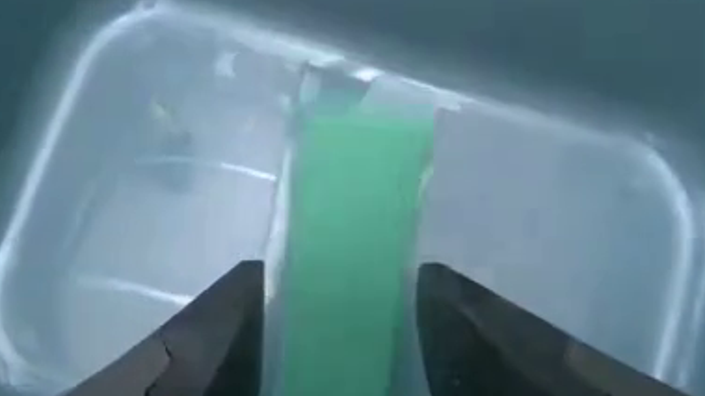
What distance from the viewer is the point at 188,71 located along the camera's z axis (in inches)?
6.16

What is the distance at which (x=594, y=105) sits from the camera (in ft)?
0.520

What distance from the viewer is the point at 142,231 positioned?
5.89 inches

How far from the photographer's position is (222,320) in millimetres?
80

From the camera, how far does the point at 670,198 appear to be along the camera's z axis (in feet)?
0.518

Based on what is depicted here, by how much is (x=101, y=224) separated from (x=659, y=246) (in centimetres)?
13.9

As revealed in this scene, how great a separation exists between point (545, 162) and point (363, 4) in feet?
0.199

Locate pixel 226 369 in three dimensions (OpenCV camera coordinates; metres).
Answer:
(-0.015, 0.020, 0.071)

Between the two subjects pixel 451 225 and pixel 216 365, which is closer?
pixel 216 365

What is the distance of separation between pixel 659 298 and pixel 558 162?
40 mm

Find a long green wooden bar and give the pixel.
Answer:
[339, 289]

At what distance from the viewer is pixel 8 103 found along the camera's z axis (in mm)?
141

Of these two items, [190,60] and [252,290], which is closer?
[252,290]

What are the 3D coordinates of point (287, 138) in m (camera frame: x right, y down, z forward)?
(-0.017, -0.015, 0.155)

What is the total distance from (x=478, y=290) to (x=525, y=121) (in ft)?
0.256

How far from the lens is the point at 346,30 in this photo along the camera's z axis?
15.6 centimetres

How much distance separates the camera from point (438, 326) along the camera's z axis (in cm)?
10.0

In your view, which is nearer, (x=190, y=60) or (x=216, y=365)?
(x=216, y=365)
